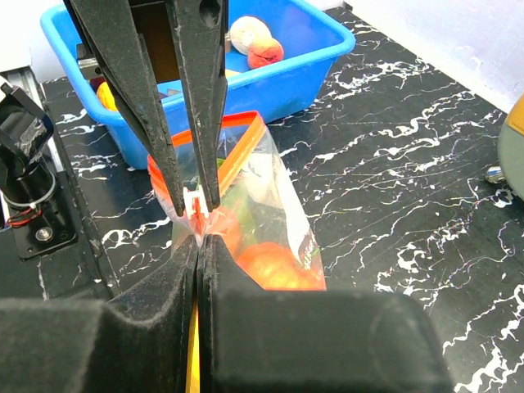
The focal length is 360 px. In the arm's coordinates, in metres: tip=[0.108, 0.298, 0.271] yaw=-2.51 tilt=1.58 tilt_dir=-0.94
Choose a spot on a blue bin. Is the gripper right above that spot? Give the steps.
Blue bin: pixel (276, 89)
Where the gripper would land: (208, 386)
Offset right in the image ≈ 0.095 m
Offset up in the image ≈ 0.354 m
Image right, in the arm's axes = (cos(yaw), sin(yaw)) = (cos(-2.51), sin(-2.51)) = (-0.807, -0.590)
Image up, in the arm's axes = (-sin(yaw), cos(yaw)) = (0.590, -0.807)
Move = offset right · image right + offset up · image up = 0.095 · (-0.807, -0.590) + 0.354 · (0.590, -0.807) = (0.132, -0.342) m
New position = tip + move = (0.108, 0.298) + (0.132, -0.342) = (0.240, -0.044) m
Distance to move = √(0.132² + (-0.342)²) = 0.367 m
Lined up (within 0.02 m)? 0.367 ≥ 0.02, so no
